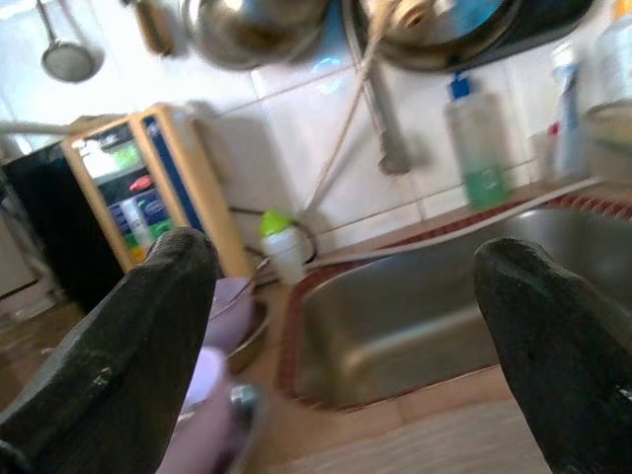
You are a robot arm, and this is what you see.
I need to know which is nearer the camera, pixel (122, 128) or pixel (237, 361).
pixel (237, 361)
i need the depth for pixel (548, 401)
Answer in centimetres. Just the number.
7.3
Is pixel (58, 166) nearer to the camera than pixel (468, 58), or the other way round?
pixel (58, 166)
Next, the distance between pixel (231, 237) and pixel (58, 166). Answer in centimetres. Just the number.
22.7
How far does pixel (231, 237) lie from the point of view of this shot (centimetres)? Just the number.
56.1
